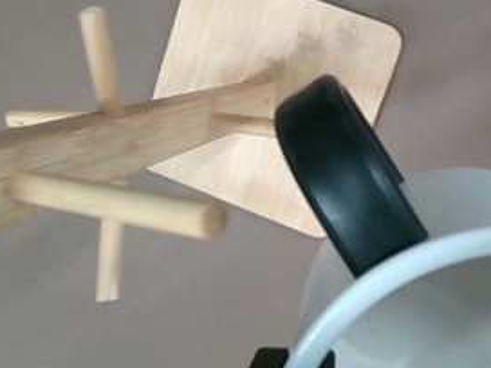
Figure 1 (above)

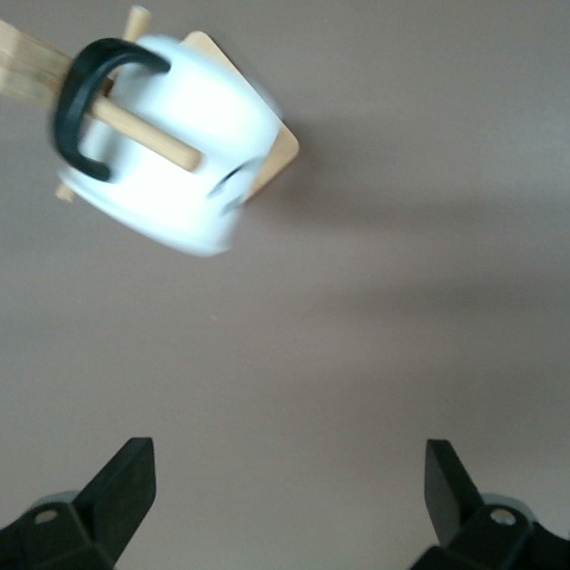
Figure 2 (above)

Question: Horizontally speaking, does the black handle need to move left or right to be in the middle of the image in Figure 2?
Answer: right

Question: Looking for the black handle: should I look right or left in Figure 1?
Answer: right

